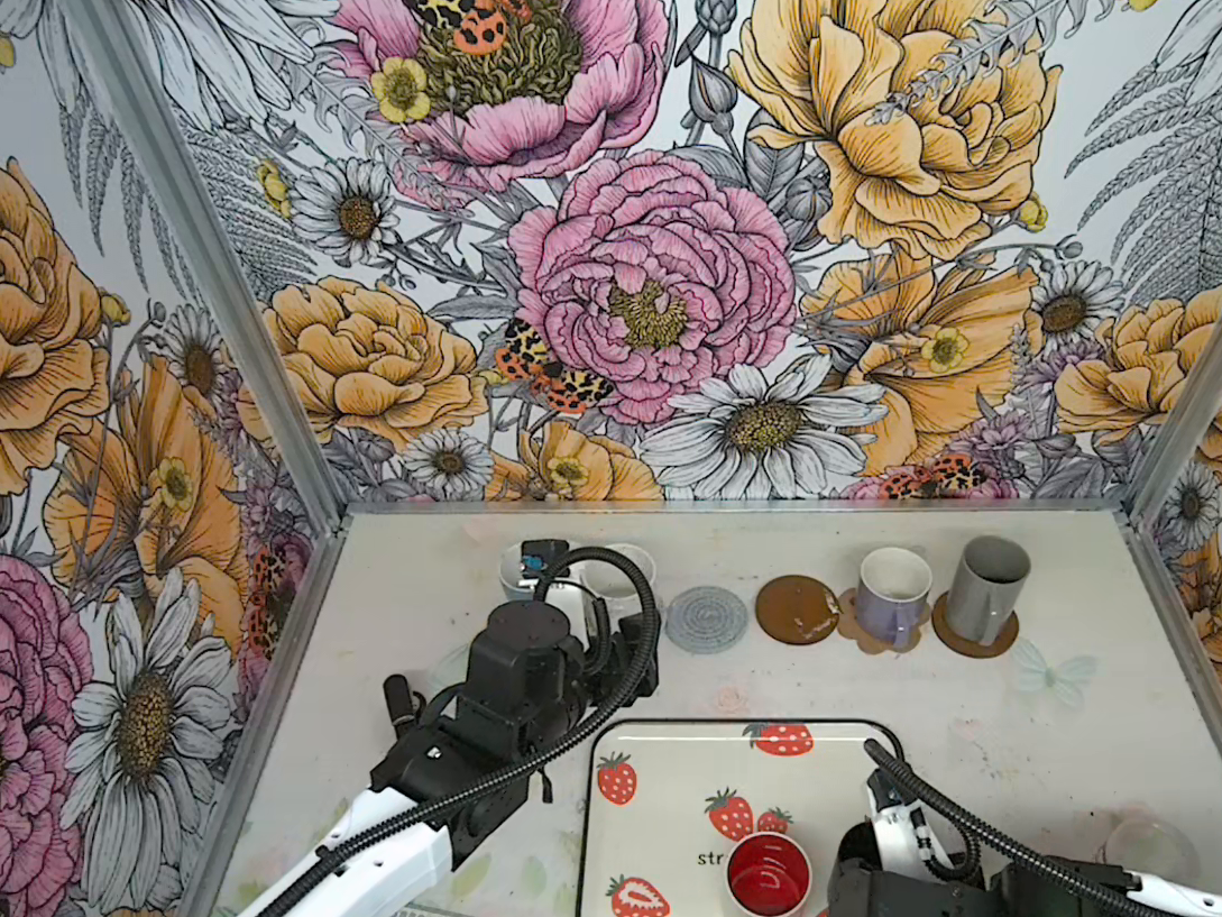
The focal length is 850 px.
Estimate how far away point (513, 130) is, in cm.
89.3
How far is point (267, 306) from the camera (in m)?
1.040
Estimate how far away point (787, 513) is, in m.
1.280
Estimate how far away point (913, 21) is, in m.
0.826
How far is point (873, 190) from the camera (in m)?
0.945
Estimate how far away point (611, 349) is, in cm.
108.9
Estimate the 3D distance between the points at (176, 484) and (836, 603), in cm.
78.7
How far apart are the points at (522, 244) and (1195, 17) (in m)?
0.718
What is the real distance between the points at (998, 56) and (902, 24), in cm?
10.3
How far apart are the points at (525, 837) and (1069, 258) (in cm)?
91.2
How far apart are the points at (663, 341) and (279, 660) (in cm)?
65.8
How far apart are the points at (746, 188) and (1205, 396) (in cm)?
66.1
